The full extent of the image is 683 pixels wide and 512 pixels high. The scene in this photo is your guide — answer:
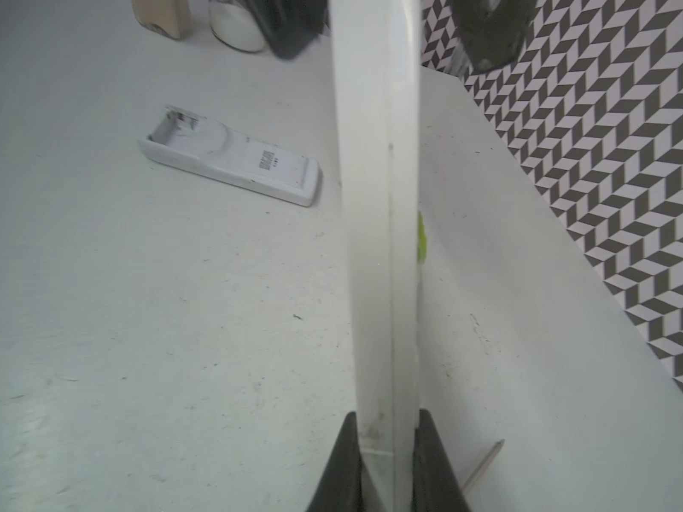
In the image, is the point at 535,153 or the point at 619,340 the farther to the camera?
the point at 535,153

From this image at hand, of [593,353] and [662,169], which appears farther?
[662,169]

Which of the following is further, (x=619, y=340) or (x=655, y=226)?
(x=655, y=226)

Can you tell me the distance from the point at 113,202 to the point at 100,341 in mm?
105

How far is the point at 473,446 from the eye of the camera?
0.203 meters

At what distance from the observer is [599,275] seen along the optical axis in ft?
1.265

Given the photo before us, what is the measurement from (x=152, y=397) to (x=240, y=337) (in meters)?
0.055

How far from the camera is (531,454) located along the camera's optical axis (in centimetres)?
20.9

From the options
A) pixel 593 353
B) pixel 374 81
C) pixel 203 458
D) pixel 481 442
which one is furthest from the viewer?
pixel 593 353

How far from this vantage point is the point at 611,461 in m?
0.222

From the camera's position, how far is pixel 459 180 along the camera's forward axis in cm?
42.2

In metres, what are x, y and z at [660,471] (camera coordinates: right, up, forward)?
(0.309, -0.196, 0.229)

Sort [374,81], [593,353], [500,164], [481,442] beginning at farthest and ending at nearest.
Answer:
[500,164]
[593,353]
[481,442]
[374,81]

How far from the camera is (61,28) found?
0.342 m

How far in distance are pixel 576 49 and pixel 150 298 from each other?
65.7cm

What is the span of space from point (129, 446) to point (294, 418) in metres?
0.086

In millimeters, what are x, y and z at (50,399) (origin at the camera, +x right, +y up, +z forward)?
(-152, -71, 170)

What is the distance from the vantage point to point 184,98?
336 millimetres

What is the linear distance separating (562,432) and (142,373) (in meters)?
0.328

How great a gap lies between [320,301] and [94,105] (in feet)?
0.864

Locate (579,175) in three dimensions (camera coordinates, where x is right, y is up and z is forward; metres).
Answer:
(0.395, 0.126, 0.432)

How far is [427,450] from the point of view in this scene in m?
0.064

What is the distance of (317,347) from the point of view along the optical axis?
0.218 meters
